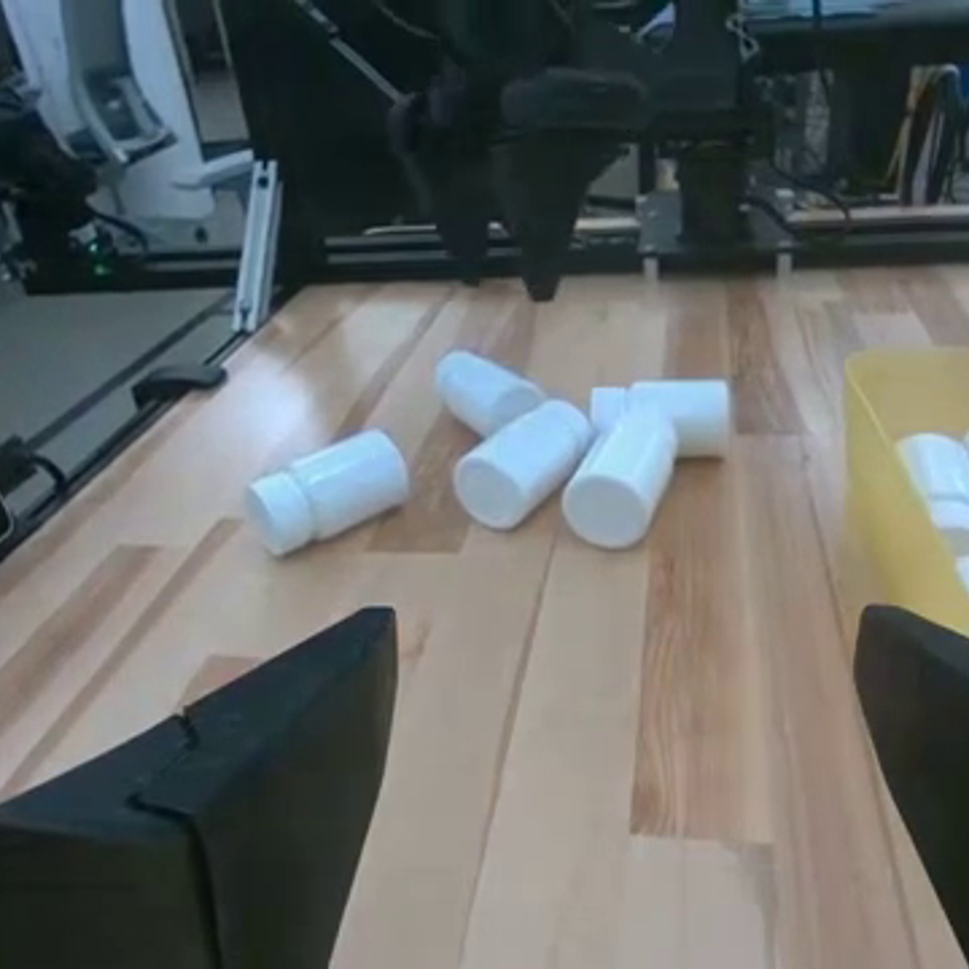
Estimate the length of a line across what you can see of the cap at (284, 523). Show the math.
Real span ≈ 3.4 cm
Opposite edges: (269, 478), (293, 549)
Span in the image = sqrt((293 - 269)^2 + (549 - 478)^2) = 75 px
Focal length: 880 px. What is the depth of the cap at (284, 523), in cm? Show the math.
Distance from the camera = focal length * real span / span in the image = 880 * 3.4 / 75 = 39.9 cm
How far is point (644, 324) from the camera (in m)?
0.631
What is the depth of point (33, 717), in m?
0.331
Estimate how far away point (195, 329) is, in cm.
69.3
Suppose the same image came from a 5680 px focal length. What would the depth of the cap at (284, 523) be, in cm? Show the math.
Distance from the camera = focal length * real span / span in the image = 5680 * 3.4 / 75 = 257.5 cm
